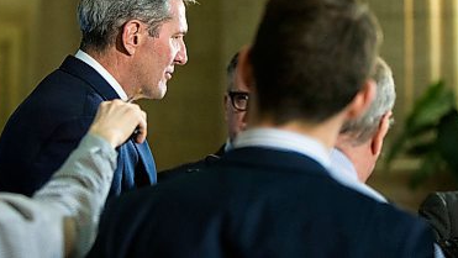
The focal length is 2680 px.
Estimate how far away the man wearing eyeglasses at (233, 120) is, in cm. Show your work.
Edge pixels: (240, 52), (158, 182)
Physical size ≈ 45.9 cm
Size in the image = √((240 - 158)² + (182 - 52)²) = 154 px
Depth = focal length × physical size / size in the image = 2680 × 45.9 / 154 = 798.8 cm
